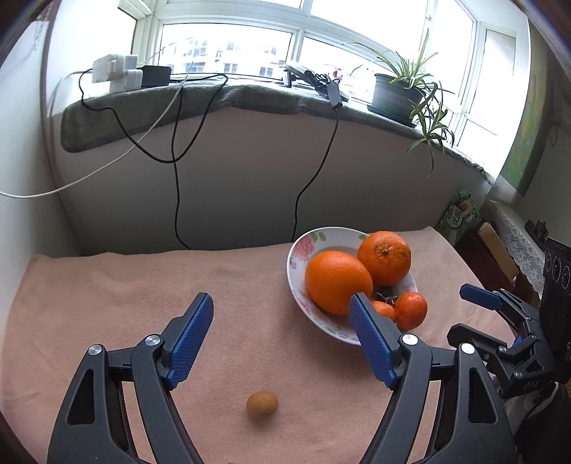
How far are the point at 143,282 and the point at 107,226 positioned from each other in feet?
0.76

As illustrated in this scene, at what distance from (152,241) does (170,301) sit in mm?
237

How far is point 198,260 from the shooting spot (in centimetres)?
26.1

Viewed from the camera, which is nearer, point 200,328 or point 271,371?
point 200,328

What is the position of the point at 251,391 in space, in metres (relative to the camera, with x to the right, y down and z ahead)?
(-0.026, 0.138, 0.160)

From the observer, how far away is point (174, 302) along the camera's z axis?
209mm

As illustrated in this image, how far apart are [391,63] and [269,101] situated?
1.326ft

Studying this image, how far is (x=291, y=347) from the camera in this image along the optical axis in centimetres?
20.1

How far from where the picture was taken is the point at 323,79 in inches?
15.40

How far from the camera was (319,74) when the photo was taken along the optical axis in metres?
0.39

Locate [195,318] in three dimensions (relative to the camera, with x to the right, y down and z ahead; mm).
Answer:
(-38, 36, 87)

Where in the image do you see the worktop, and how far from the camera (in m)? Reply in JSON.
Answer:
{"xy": [125, 286], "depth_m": 0.205}

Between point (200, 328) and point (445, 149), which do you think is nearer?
point (200, 328)

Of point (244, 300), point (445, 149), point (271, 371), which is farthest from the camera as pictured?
point (445, 149)

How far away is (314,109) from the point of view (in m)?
0.33

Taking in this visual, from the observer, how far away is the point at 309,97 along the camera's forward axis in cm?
31.7

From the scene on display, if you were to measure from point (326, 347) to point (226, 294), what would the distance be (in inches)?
4.83

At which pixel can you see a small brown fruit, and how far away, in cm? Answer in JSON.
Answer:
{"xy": [261, 403], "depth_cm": 13.8}

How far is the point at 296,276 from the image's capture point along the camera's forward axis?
9.42 inches
